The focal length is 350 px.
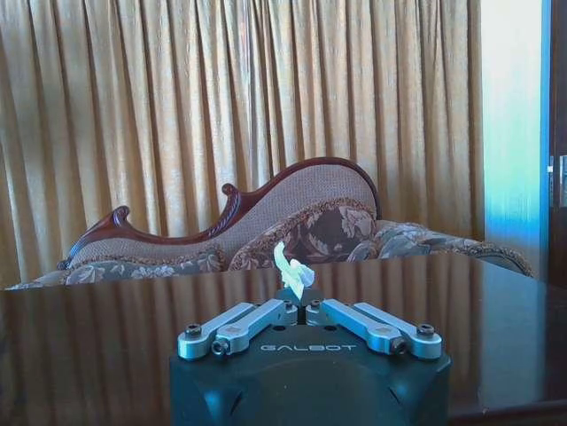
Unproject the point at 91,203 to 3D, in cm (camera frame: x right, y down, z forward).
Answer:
(-125.1, -7.6, 228.8)

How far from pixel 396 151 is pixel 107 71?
78.99 inches

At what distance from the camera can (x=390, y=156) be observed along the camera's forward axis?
8.051ft

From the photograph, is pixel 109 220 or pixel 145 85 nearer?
pixel 109 220

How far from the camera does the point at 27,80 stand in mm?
2167

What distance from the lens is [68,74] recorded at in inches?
86.26

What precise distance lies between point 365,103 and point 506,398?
2.367 metres

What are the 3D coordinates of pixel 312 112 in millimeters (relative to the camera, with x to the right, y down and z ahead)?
(223, -708, 2387)

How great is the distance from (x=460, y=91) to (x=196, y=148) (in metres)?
1.893

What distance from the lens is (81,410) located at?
279 millimetres

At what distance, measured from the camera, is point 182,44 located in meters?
2.240

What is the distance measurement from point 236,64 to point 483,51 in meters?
1.507

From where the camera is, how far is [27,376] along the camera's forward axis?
1.093 feet

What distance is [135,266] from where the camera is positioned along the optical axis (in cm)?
156.9

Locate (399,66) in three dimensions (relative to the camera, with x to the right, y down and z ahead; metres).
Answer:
(0.837, -1.046, 2.421)

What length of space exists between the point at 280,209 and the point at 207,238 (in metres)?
0.407

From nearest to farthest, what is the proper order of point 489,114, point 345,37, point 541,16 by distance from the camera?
point 541,16, point 489,114, point 345,37

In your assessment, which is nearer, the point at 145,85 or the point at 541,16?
the point at 541,16

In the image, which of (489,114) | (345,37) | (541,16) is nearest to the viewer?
(541,16)

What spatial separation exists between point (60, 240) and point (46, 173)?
44.7 cm

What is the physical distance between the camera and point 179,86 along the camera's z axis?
2265mm

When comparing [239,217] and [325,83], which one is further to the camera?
[325,83]

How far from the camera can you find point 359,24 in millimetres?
2365
